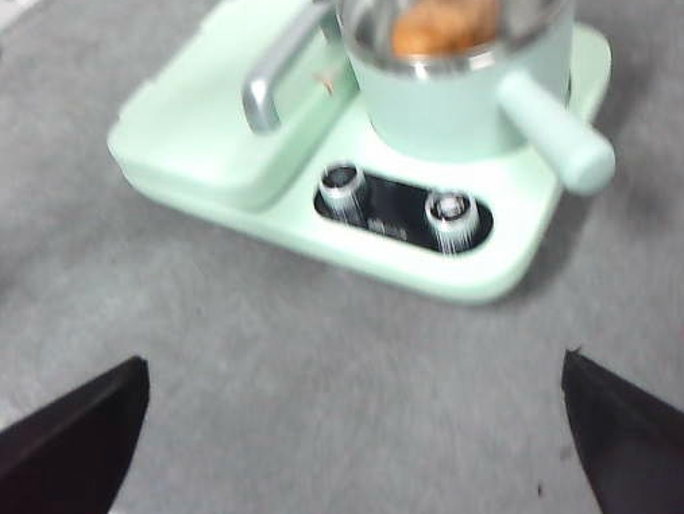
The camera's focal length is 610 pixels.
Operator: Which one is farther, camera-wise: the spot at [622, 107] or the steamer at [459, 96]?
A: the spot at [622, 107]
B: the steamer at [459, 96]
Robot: A
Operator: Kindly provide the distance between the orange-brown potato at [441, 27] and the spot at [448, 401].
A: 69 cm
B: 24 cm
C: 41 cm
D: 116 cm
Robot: B
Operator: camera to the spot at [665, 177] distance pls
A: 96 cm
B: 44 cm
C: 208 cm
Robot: B
